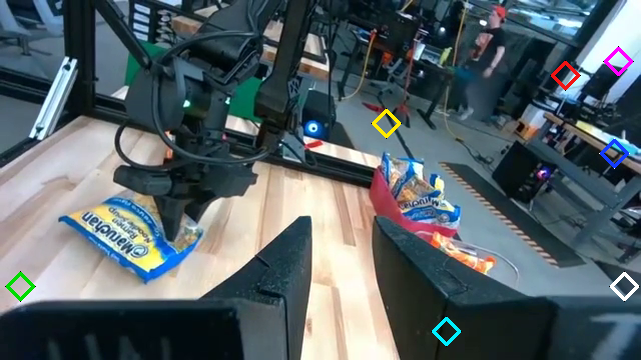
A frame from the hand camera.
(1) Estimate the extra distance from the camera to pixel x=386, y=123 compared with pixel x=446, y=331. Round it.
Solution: approximately 3.9 m
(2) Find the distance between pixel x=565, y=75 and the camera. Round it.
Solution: approximately 4.4 m
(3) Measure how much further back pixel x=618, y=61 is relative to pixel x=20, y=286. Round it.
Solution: approximately 3.7 m
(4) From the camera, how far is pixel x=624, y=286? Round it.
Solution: approximately 2.5 m
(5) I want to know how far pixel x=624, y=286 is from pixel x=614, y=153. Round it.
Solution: approximately 1.0 m
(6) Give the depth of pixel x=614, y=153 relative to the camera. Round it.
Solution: approximately 2.5 m
